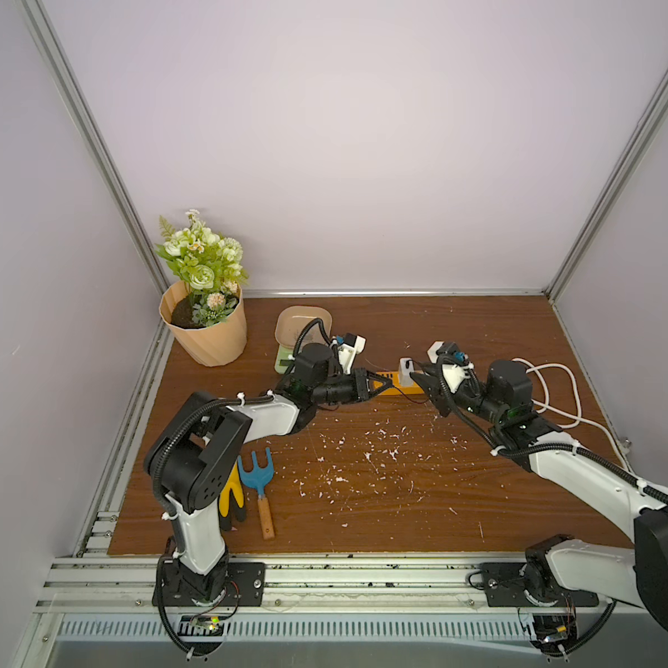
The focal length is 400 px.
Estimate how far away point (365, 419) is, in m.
0.972
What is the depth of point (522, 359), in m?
1.074
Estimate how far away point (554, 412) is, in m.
0.968
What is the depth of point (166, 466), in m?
0.501
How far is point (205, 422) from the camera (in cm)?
56.0
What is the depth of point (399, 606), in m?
0.737
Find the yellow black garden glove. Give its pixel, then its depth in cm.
(234, 489), 84.7 cm
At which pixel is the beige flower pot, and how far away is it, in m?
(210, 324), 0.921 m
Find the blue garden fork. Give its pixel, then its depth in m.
(256, 475), 0.870 m
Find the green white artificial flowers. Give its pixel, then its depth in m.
(209, 266), 0.920 m
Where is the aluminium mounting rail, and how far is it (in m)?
(406, 581), 0.763 m
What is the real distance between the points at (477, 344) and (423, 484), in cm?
43.5
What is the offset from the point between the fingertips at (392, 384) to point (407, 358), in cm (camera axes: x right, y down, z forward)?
5.0, -4.9, 9.6
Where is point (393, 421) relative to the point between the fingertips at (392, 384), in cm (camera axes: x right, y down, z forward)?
1.6, 10.0, 9.9
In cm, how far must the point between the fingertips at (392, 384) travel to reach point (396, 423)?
14.6
